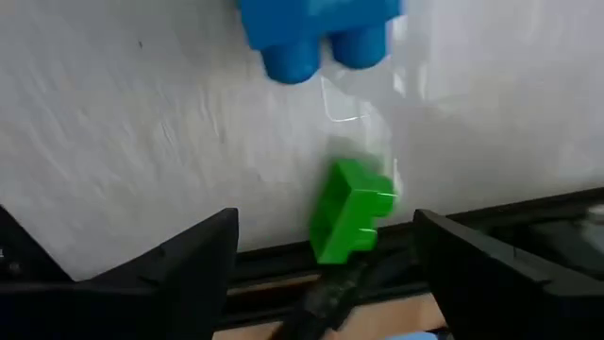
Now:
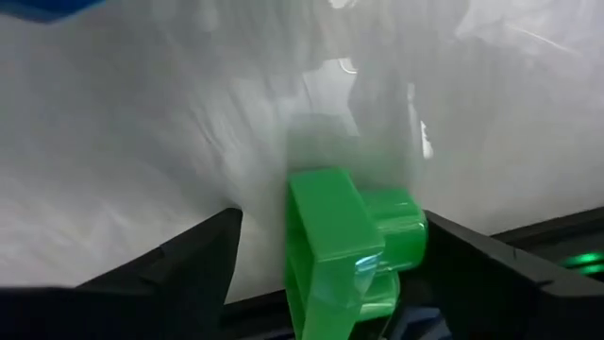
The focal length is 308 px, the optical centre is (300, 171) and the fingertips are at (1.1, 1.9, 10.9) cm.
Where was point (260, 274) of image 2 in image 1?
[294, 225]
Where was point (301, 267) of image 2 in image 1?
[335, 204]
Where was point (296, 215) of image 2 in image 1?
[339, 176]
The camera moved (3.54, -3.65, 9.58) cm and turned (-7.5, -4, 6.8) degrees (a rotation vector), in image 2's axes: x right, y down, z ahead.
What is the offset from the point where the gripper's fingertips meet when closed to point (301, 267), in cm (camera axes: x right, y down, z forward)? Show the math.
In image 1: (335, 204)
Lens distortion: small
Corrected for the turn = (335, 204) rotated by (7.5, 4, -6.8) degrees = (358, 158)
Disparity in y = 158 − 267 = -109 px
Pixels from centre = 158 − 171 = -13 px
Depth = (focal length × move down − pixels from centre × move ahead) ÷ disparity = (308 × (-3.65) − (-13) × 9.58) ÷ (-109) = (-1124.2 − (-124.54)) ÷ (-109) = -999.66 ÷ (-109) = 9.2 cm
Right of the camera = (x − centre x) × depth ÷ focal length = (301 − 300) × 9.2 ÷ 308 = 0.0 cm
Down from the camera = (y − centre y) × depth ÷ focal length = (267 − 171) × 9.2 ÷ 308 = 2.9 cm
From the fingertips = (right, down, depth) − fingertips = (0.0, 2.9, 9.2) − (1.1, 1.9, 10.9) = (-1.1, 1.0, -1.7) cm
Would the fingertips close on that exact spot? yes
